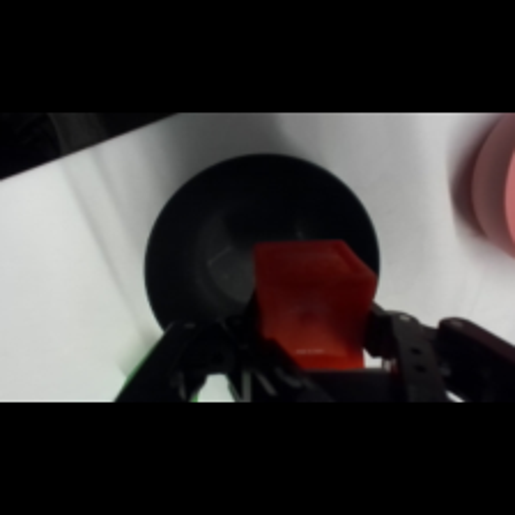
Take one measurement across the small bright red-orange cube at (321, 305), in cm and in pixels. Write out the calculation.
True size ~ 5.2 cm
Endpoints: (258, 305), (371, 305)
Size in pixels = 371 - 258 = 113 px
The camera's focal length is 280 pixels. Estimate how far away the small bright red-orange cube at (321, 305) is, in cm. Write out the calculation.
Depth = focal length * true size / size in pixels = 280 * 5.2 / 113 = 12.9 cm
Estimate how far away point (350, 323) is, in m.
0.130
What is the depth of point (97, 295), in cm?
26.4
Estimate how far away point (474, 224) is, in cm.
27.6
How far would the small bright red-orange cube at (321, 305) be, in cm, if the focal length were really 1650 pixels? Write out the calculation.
Depth = focal length * true size / size in pixels = 1650 * 5.2 / 113 = 75.9 cm
